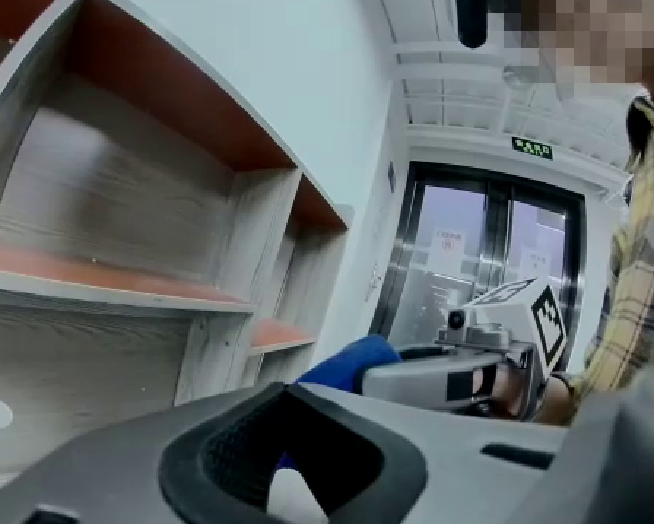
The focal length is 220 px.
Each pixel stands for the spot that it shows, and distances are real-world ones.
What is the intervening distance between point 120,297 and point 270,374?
486 mm

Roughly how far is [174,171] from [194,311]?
0.223 m

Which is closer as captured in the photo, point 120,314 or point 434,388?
point 434,388

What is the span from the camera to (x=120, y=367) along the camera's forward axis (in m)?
0.211

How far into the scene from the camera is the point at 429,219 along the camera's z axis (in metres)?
2.253

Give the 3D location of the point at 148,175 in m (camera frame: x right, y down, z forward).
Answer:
(-0.228, -0.121, 0.223)

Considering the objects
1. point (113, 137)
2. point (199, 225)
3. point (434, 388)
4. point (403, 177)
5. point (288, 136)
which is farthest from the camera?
point (403, 177)

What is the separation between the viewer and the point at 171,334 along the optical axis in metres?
0.288

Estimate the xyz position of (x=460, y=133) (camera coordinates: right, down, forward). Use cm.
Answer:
(120.2, -112.8, 172.8)

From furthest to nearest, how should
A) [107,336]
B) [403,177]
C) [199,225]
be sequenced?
[403,177], [199,225], [107,336]

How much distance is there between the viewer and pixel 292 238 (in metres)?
0.564

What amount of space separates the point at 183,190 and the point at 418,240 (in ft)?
7.491

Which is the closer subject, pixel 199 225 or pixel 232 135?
pixel 232 135

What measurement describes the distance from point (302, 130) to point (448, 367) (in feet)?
1.897

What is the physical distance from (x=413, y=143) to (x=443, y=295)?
146.5 centimetres

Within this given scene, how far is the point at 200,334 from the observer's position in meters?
0.305

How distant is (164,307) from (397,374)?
0.192 m

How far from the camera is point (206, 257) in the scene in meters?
0.329

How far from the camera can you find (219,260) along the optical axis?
32.2 centimetres

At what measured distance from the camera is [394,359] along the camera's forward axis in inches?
5.74

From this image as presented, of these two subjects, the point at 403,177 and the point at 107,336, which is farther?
the point at 403,177

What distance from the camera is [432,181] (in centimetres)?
230.7

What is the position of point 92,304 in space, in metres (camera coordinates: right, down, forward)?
(-0.273, 0.045, 0.167)
